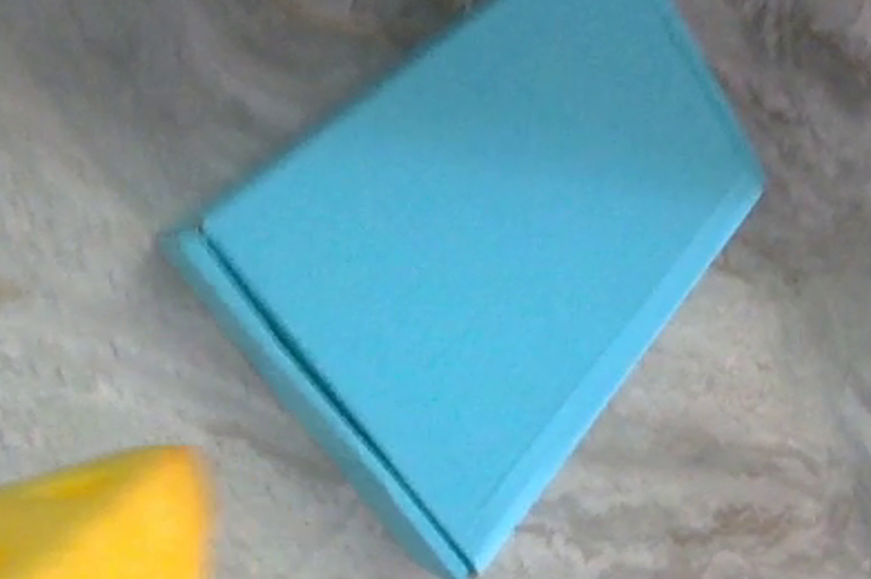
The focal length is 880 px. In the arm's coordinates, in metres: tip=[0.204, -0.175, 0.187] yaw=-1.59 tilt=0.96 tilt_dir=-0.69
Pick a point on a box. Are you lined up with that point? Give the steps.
Box: pixel (482, 297)
Spot straight below the gripper: (105, 426)
Offset right in the picture ~ 0.097 m
Offset up in the picture ~ 0.037 m
Picture right, in the arm's axes = (cos(yaw), sin(yaw)) = (cos(-1.59), sin(-1.59)) = (-0.019, -1.000)
Picture up, in the arm's axes = (-sin(yaw), cos(yaw)) = (1.000, -0.019)
Move = offset right * picture right + offset up * picture up = 0.097 * (-0.019, -1.000) + 0.037 * (1.000, -0.019) = (0.035, -0.098) m
Goal = tip + move = (0.204, -0.175) + (0.035, -0.098) = (0.239, -0.273) m
Length of the move = sqrt(0.035**2 + (-0.098)**2) = 0.104 m
Lined up (within 0.02 m)? 0.104 >= 0.02, so no
